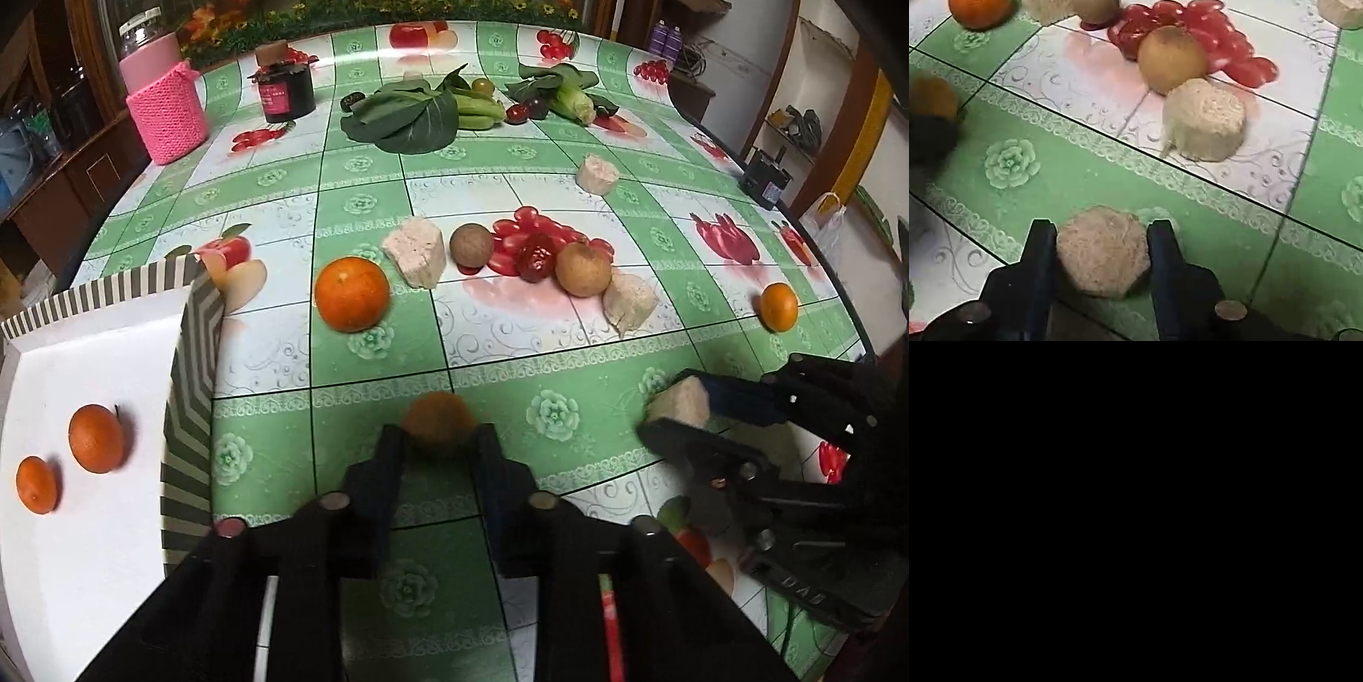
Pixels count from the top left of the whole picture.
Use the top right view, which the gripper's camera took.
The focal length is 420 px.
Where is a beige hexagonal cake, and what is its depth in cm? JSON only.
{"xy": [1103, 260], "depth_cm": 10.9}
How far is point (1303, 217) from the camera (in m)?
0.130
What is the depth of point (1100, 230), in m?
0.113
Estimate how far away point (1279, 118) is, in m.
0.157
